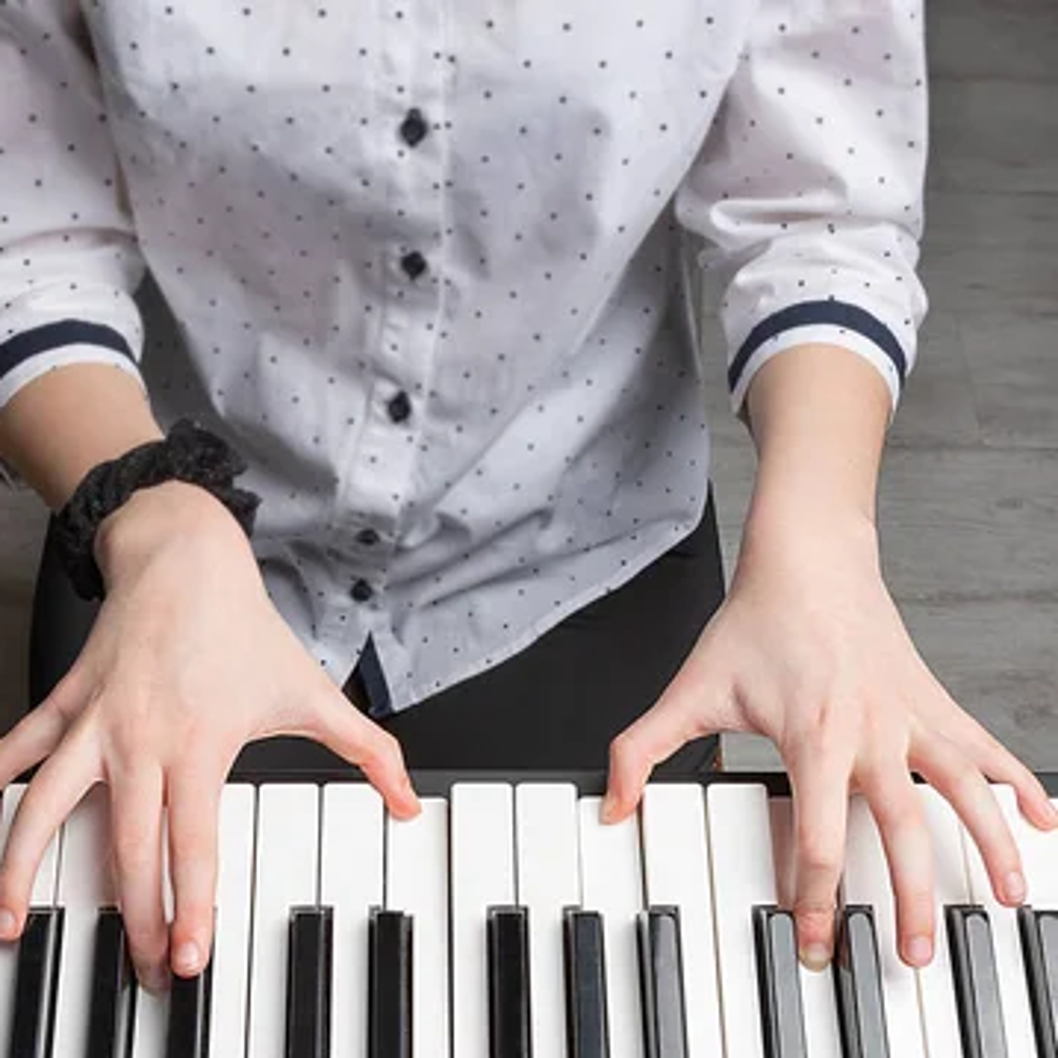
<question>I want the one farther from the camera, the black key at pixel column 33, row 1030 or the black hair scrunchie.</question>
<answer>the black hair scrunchie</answer>
<question>I want the one farther from the camera, the spot at column 617, row 219 or the white key at pixel column 272, row 944.</question>
<answer>the spot at column 617, row 219</answer>
<question>I want the one farther from the camera, the spot at column 210, row 862 or the spot at column 894, row 172.</question>
<answer>the spot at column 894, row 172</answer>
